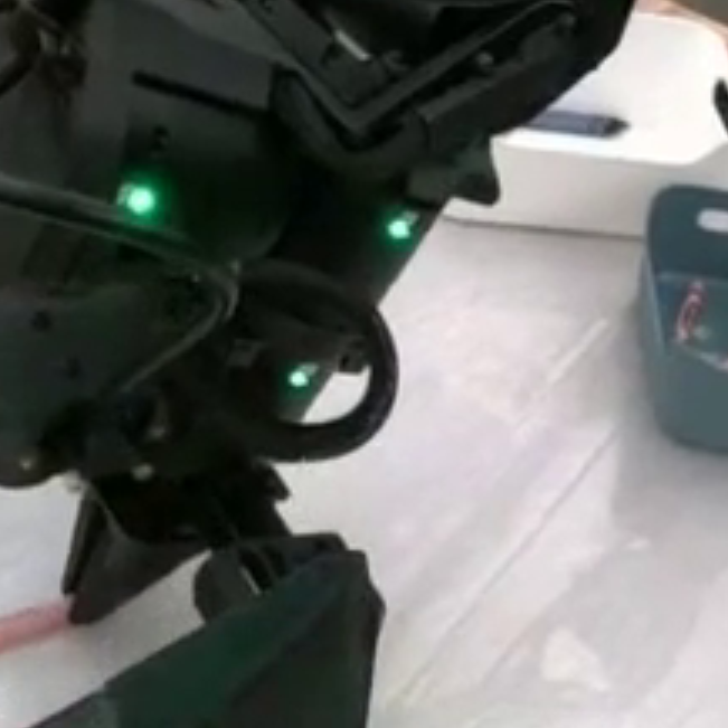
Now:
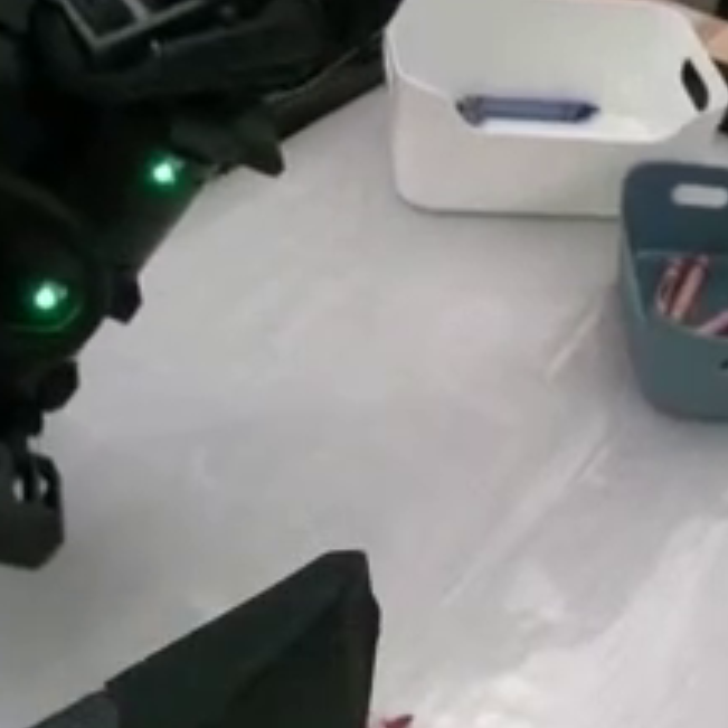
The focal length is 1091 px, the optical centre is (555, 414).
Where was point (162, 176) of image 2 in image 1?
moved
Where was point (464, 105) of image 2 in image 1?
hidden
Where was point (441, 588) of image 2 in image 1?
[441, 612]
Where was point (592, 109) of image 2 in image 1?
[621, 124]
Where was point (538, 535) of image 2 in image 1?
[543, 562]
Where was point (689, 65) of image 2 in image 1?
[722, 85]
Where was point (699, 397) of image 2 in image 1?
[715, 430]
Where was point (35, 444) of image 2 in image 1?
hidden
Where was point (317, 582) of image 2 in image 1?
on the gripper
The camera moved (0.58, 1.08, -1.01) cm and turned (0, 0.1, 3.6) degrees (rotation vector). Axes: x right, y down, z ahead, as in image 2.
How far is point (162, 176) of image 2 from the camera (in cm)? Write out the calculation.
Same point in image 1: it moved, so can't triangulate
Estimated depth ≈ 34.7 cm
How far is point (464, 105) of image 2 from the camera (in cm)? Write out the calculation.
Same point in image 1: hidden, so can't triangulate
Estimated depth ≈ 72.1 cm
